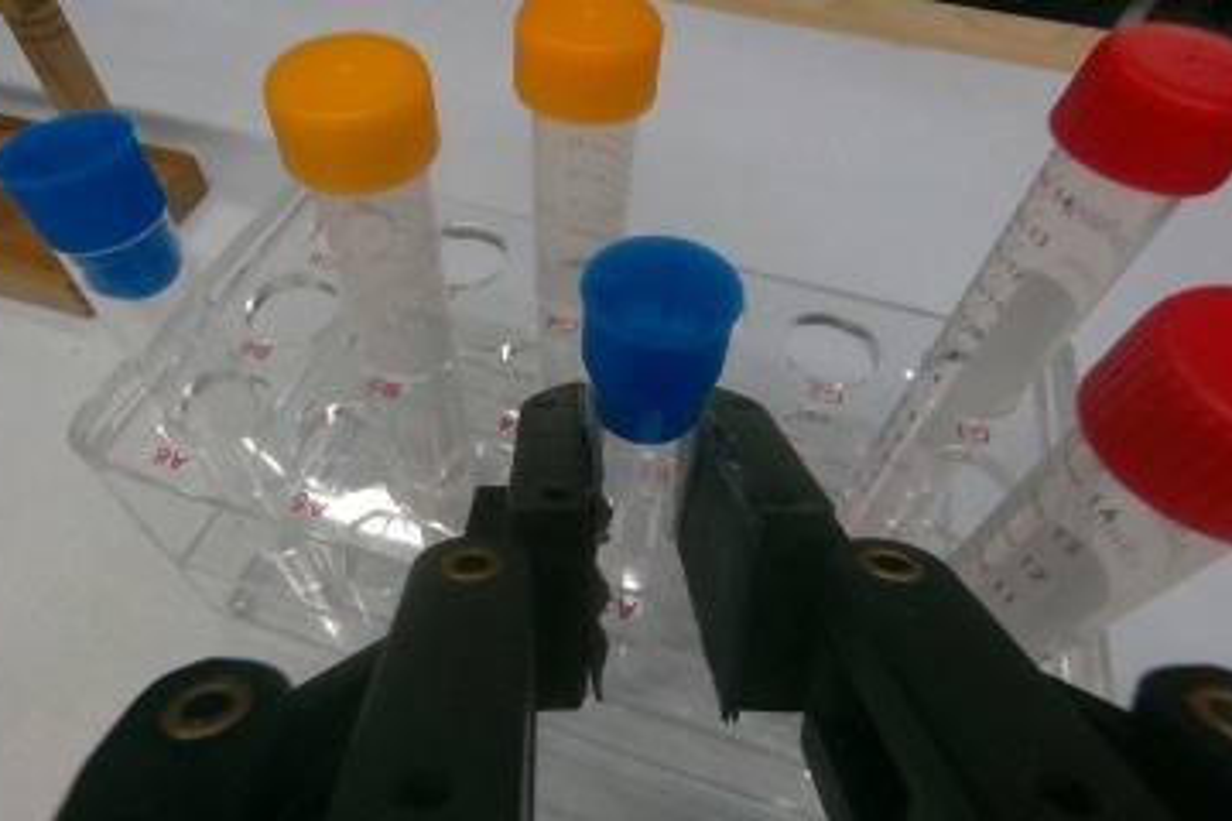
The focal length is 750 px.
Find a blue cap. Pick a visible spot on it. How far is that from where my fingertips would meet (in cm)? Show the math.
Where the fingertips would meet: pixel (622, 452), depth ≈ 11.2 cm
Blue cap: pixel (658, 285), depth ≈ 6.4 cm
Forward = object depth − fingertip depth = 6.4 − 11.2 = -4.8 cm
Right of the fingertips ≈ -0.1 cm
Down from the fingertips ≈ -1.7 cm
Total distance = √(forward² + right² + down²) = √((-4.8)² + (-0.1)² + (-1.7)²) = 5.1 cm
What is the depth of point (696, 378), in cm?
6.4
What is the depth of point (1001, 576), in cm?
7.6
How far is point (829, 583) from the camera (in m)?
0.07
